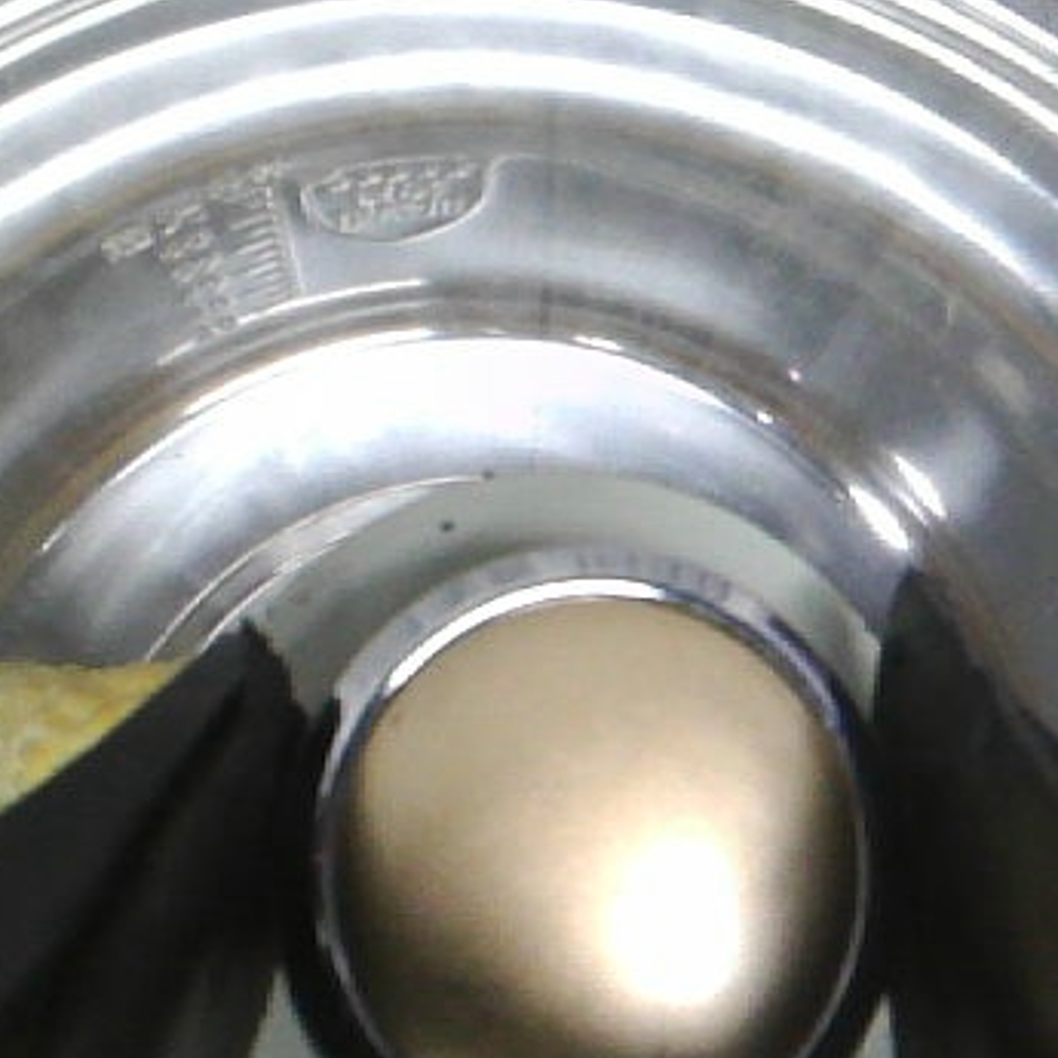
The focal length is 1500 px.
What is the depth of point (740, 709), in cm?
10.9
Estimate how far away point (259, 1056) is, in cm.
11.2
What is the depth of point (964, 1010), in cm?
9.9
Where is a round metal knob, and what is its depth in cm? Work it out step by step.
Pixel: (590, 863)
Opposite edges: (323, 872), (866, 872)
Size in the image = 866 - 323 = 543 px
Actual size ≈ 3.8 cm
Distance = focal length · actual size / size in the image = 1500 · 3.8 / 543 = 10.5 cm
